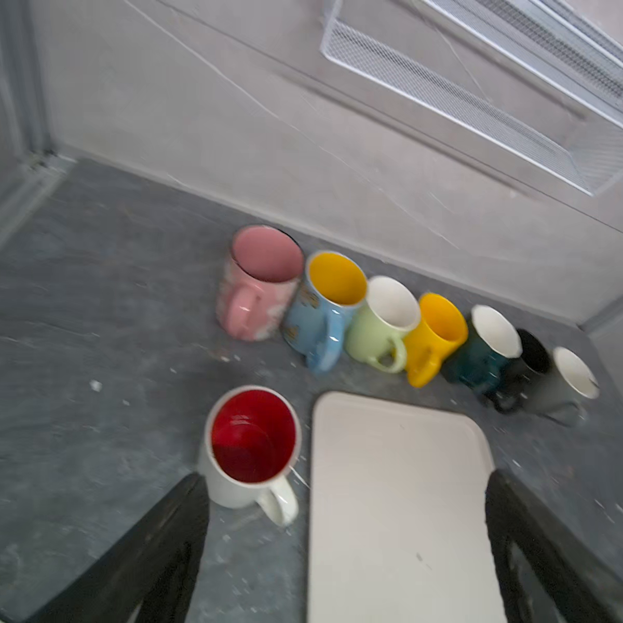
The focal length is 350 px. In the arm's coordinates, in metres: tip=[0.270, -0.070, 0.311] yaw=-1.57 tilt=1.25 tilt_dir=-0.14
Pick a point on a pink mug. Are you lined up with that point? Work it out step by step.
Pink mug: at (263, 267)
Going straight down, the gripper lands at: (201, 601)
Offset right in the picture ≈ -0.015 m, after correcting for the viewing angle (in raw pixels, the point is right of the landing spot)
Offset up in the picture ≈ 0.308 m
Picture right, in the arm's axes = (cos(yaw), sin(yaw)) = (cos(-1.57), sin(-1.57)) = (0.001, -1.000)
Picture up, in the arm's axes = (-sin(yaw), cos(yaw)) = (1.000, 0.001)
Move = offset right · picture right + offset up · picture up = -0.015 · (0.001, -1.000) + 0.308 · (1.000, 0.001) = (0.308, 0.015) m
Target = tip + move = (0.270, -0.070) + (0.308, 0.015) = (0.578, -0.055) m
Distance to move = √(0.308² + 0.015²) = 0.308 m
Lined up (within 0.02 m)? 0.308 ≥ 0.02, so no
